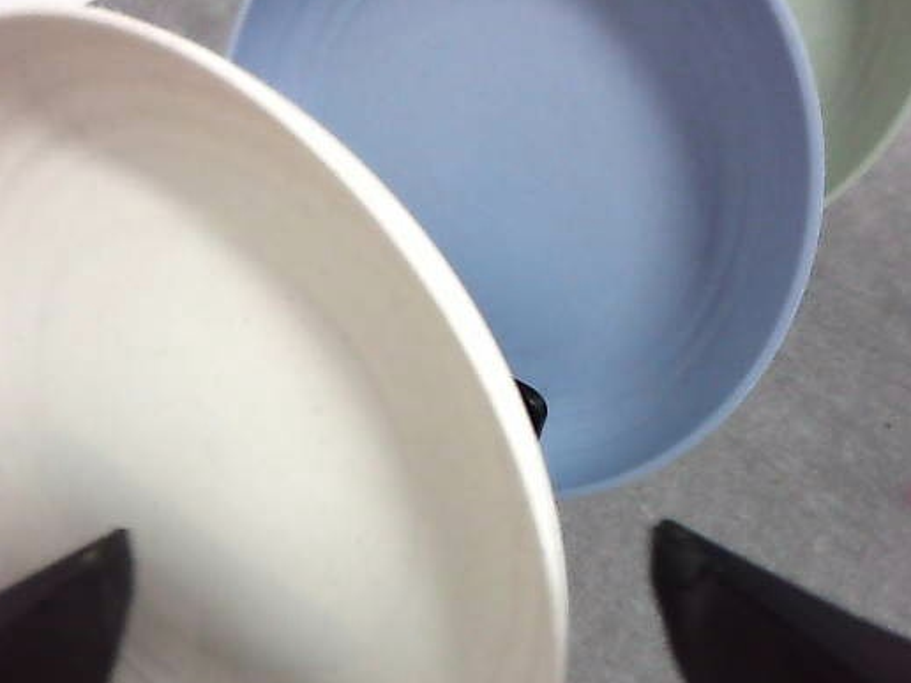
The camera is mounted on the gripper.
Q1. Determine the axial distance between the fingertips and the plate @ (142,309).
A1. 5.8 cm

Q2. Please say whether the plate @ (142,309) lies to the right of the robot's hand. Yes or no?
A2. no

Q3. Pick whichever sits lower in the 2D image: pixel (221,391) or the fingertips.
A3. the fingertips

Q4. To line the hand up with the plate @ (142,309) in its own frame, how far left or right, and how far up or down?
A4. left 5.5 cm; up 2.6 cm

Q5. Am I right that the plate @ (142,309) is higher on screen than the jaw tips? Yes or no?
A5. yes

